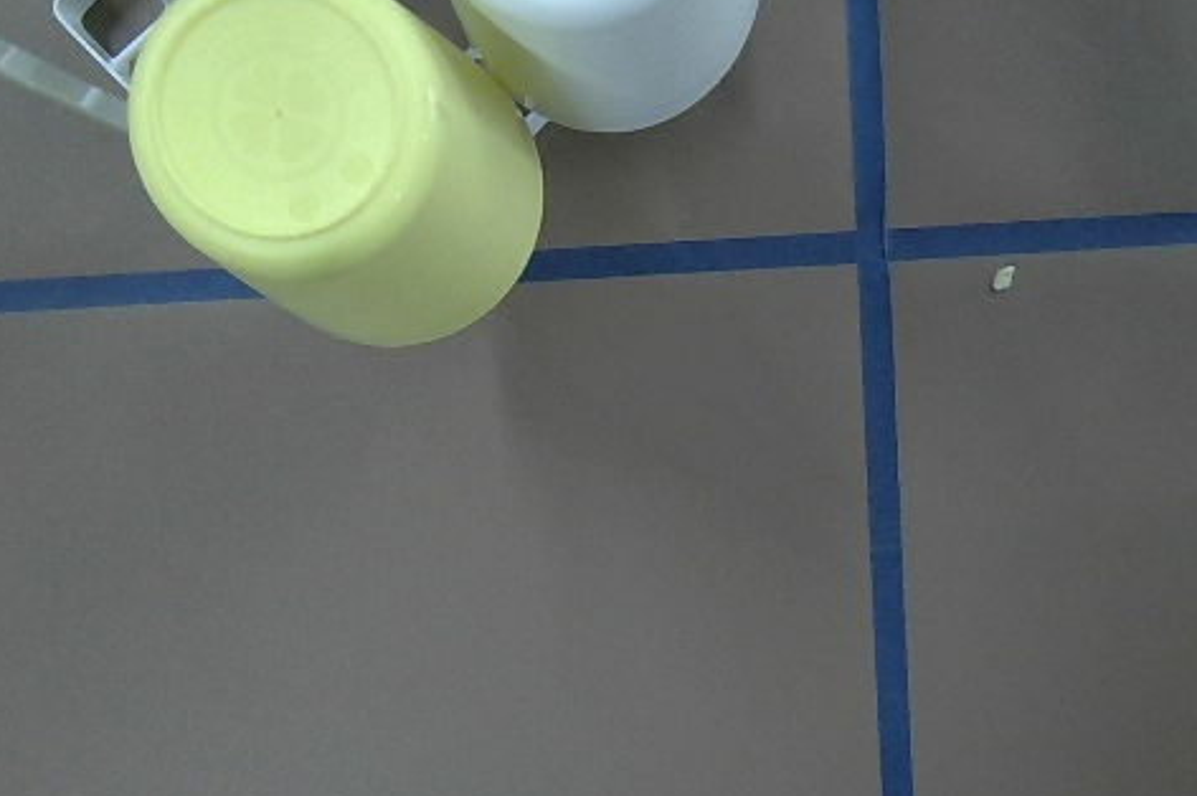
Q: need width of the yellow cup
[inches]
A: In reality, the yellow cup is 2.2 inches wide.
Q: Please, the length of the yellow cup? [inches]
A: A ruler laid along the yellow cup would read about 3.7 inches.
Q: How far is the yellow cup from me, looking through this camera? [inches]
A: The yellow cup sits 8.3 inches from the camera.
